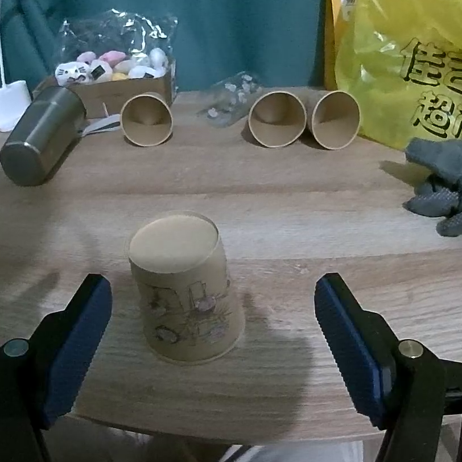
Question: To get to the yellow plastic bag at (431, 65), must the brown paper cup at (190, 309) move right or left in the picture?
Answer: Right.

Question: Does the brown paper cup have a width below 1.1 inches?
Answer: Nope.

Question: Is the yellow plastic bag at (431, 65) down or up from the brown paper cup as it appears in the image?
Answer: Up.

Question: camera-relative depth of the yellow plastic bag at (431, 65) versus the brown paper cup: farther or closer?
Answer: Farther.

